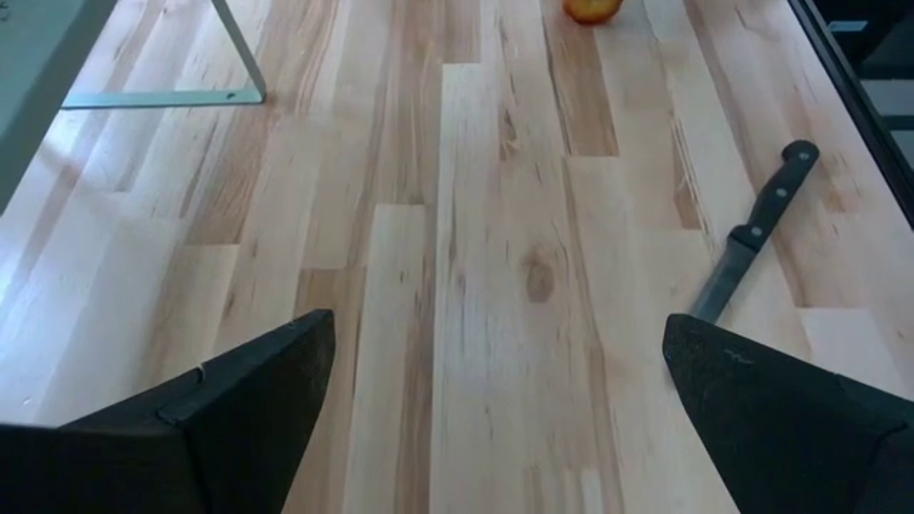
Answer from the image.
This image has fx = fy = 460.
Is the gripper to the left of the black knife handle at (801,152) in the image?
yes
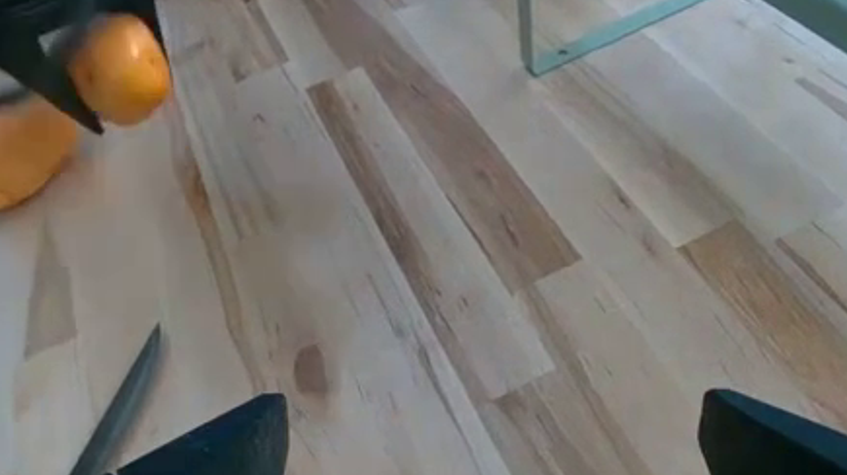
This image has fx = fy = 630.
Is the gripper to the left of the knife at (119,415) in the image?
no
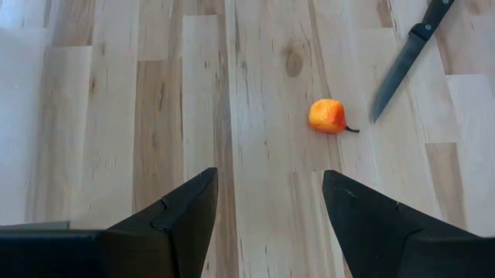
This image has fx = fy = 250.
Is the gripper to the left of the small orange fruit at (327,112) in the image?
yes
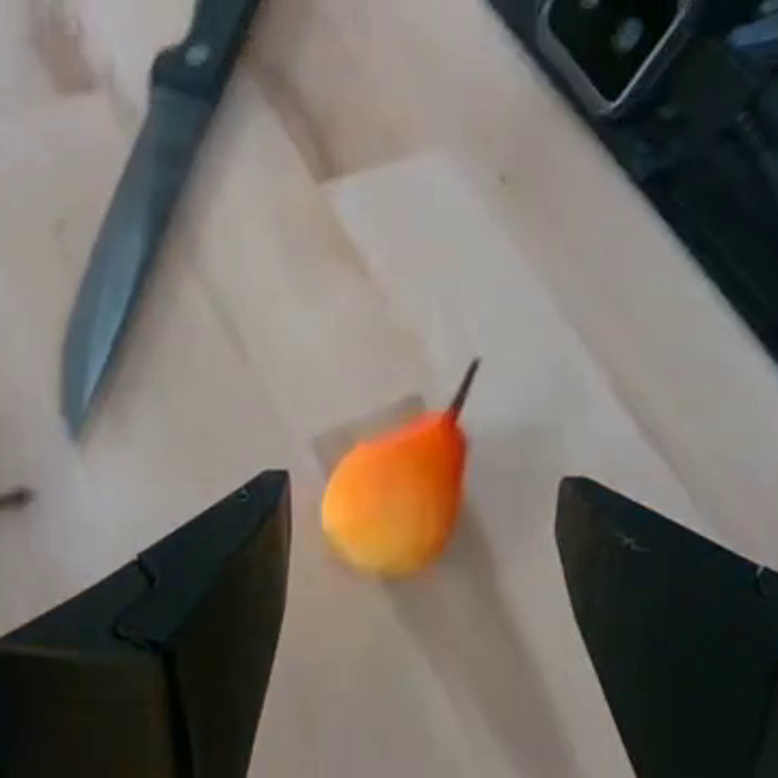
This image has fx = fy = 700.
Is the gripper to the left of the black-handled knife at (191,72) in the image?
no
